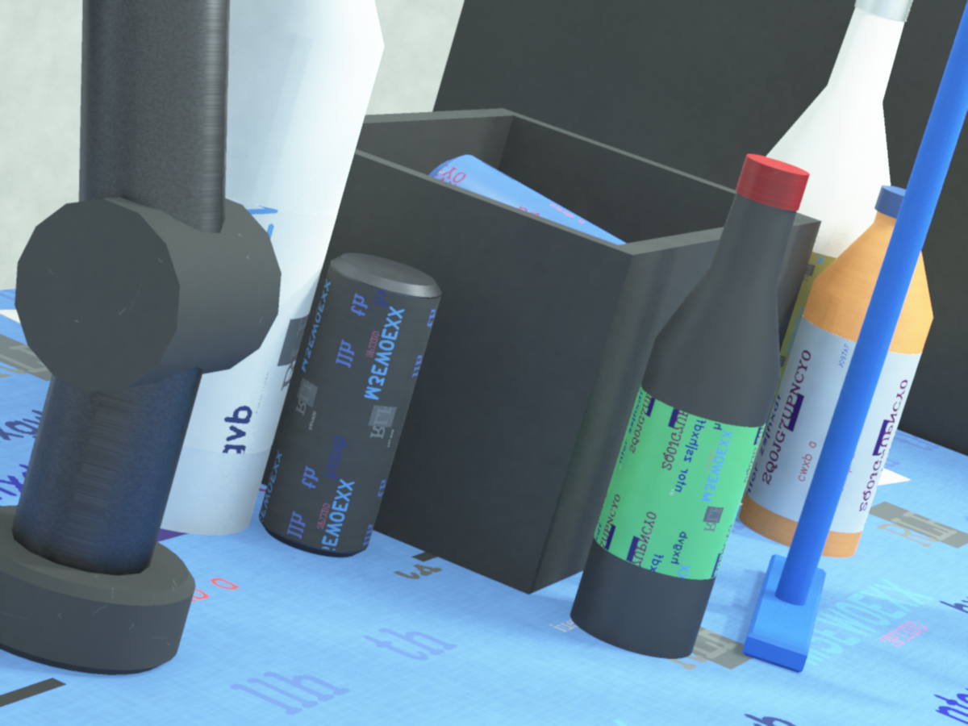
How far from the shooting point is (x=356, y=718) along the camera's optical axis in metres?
1.19

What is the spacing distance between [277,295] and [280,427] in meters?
0.29

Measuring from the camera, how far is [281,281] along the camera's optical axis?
1339mm

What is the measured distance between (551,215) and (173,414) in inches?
16.39

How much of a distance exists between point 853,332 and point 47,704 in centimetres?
63.6

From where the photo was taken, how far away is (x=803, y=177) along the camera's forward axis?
1.35m

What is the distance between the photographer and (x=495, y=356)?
4.628ft

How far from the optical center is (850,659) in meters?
1.47

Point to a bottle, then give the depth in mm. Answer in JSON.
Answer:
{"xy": [822, 386], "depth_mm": 1625}

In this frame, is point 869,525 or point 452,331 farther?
point 869,525

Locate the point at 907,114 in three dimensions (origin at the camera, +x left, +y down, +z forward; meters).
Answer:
(-0.285, -0.166, 2.012)

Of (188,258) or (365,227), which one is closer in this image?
(188,258)

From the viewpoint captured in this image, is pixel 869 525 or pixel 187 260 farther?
pixel 869 525

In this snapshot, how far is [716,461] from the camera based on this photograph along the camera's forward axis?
1.36 metres

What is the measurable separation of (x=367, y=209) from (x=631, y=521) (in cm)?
20.0

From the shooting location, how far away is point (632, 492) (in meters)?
1.37

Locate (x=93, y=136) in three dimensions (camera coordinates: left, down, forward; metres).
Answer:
(0.148, -0.086, 1.136)

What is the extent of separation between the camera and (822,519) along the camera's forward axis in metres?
1.48
